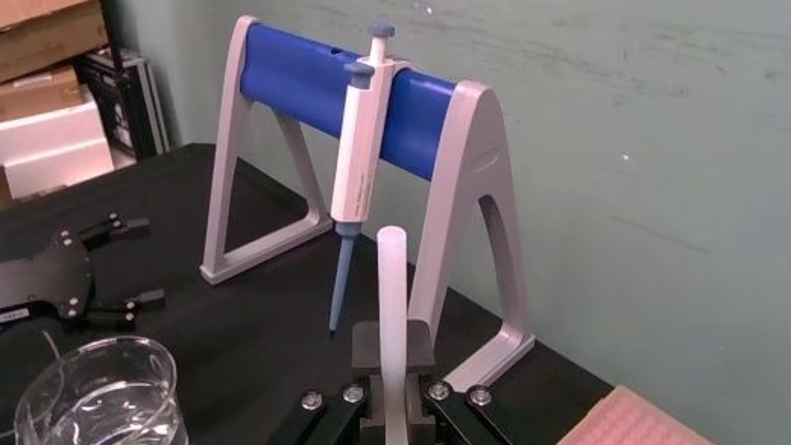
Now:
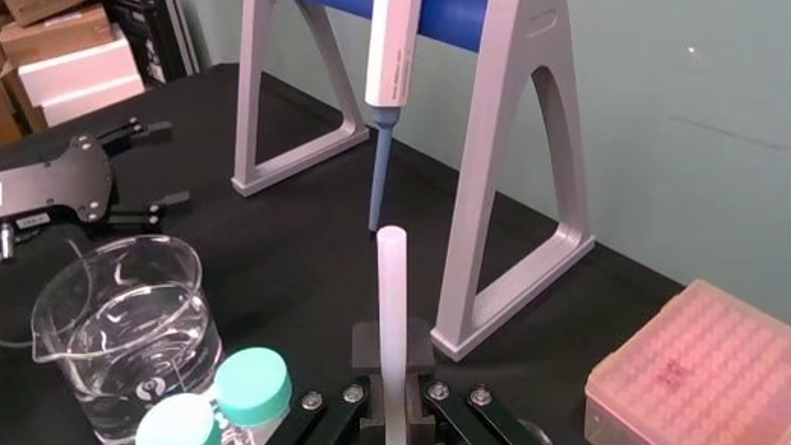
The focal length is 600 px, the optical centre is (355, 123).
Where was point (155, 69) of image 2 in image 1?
[122, 132]
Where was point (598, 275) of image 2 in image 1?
[537, 374]
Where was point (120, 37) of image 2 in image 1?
[89, 100]
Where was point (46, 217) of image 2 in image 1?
[26, 312]
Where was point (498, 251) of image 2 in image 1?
[448, 346]
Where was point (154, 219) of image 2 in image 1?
[129, 316]
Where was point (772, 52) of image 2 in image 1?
[693, 165]
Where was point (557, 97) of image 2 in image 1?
[500, 219]
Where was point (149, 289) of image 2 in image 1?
[123, 385]
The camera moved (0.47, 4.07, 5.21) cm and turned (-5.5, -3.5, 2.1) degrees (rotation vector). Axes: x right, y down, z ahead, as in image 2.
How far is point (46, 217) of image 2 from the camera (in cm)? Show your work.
In image 1: (26, 312)
Lens distortion: small
Without the rotation = (26, 312) rotated by (5.5, 3.5, -2.1) degrees = (85, 256)
Shift in x = 85 - 46 = 39 px
Pixels from centre = 85 - 355 = -270 px
Depth = (focal length * move right - pixels from centre * move ahead) / shift = (600 * 0.47 - (-270) * 5.21) / 39 = (282 - (-1406.7)) / 39 = 1688.7 / 39 = 43.3 cm
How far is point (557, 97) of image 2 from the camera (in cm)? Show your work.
In image 1: (500, 219)
Lens distortion: small
Without the rotation = (500, 219) rotated by (5.5, 3.5, -2.1) degrees = (540, 156)
Shift in y = 156 - 97 = 59 px
Pixels from centre = 156 - 123 = 33 px
Depth = (focal length * move down - pixels from centre * move ahead) / shift = (600 * 4.07 - 33 * 5.21) / 59 = (2442 - 171.93) / 59 = 2270.07 / 59 = 38.5 cm
